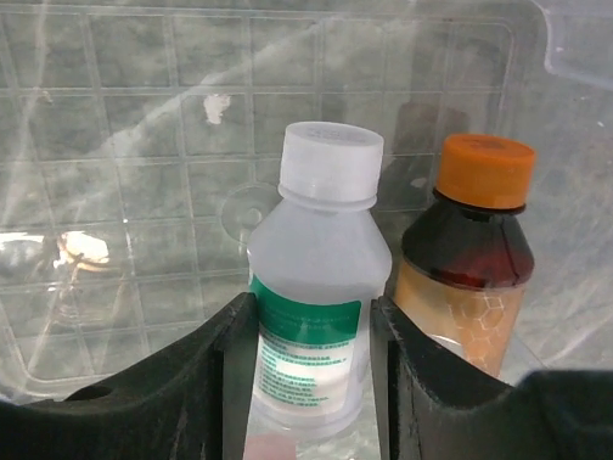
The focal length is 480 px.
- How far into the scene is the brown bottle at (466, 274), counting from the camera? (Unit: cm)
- ~14.7 cm
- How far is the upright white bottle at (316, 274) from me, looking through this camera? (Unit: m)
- ~0.128 m
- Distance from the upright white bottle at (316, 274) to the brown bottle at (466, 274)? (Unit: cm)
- ~5.1 cm
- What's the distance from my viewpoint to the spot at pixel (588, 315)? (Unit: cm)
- ~22.3 cm
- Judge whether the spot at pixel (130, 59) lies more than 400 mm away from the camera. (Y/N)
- N
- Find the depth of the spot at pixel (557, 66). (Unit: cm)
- ~16.5 cm
